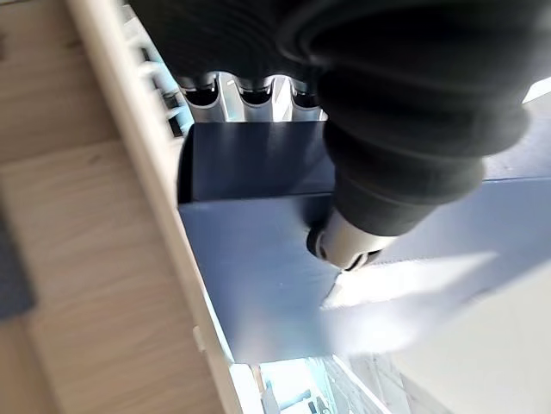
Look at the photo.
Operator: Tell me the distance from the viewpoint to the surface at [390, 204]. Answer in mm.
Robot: 73 millimeters
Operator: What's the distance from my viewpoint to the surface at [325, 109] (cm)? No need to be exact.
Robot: 6 centimeters
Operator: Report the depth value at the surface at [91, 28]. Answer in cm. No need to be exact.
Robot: 24 centimeters
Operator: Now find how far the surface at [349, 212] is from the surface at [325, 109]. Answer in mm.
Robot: 32 millimeters
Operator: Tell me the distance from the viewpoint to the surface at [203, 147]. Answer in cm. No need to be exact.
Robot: 11 centimeters
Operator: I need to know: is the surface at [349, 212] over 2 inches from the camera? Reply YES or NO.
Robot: YES
